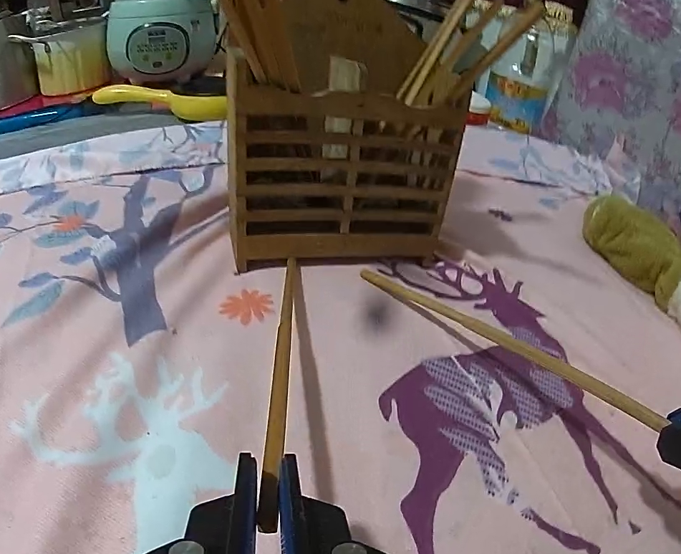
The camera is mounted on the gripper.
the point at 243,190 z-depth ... 10 inches
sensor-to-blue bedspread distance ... not visible
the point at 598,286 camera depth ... 14 inches
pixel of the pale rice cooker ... 160,34
